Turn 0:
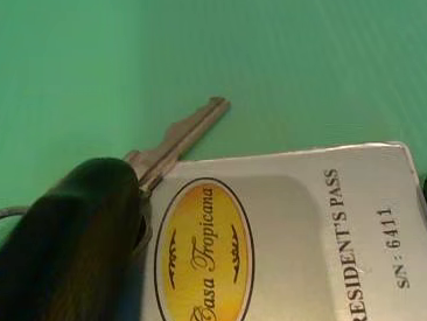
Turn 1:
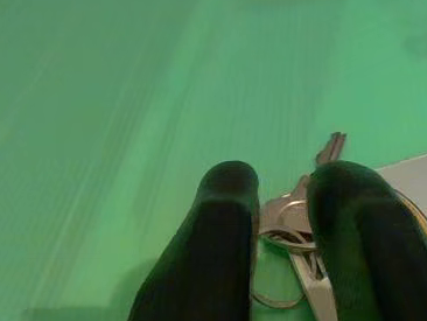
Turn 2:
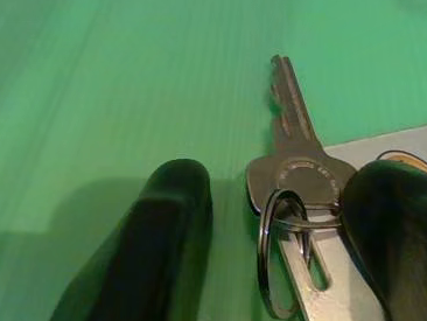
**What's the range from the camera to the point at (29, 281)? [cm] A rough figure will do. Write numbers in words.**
eleven centimetres

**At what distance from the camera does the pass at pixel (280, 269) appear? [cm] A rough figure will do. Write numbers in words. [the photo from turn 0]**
nine centimetres

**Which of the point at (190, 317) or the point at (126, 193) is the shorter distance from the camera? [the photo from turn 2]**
the point at (190, 317)

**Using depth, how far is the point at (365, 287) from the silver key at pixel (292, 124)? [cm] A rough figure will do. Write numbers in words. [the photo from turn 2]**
five centimetres

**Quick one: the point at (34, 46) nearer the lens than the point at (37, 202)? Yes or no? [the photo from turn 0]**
no

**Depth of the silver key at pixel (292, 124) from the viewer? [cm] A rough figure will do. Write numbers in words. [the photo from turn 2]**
twelve centimetres

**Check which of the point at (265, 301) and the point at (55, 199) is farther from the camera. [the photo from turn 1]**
the point at (55, 199)

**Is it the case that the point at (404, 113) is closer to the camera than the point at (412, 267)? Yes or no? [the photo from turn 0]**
no

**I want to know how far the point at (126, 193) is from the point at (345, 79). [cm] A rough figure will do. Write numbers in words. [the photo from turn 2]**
seven centimetres

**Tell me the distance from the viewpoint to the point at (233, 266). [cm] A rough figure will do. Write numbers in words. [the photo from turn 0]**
nine centimetres

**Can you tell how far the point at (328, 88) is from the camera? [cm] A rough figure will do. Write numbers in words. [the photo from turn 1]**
twenty centimetres

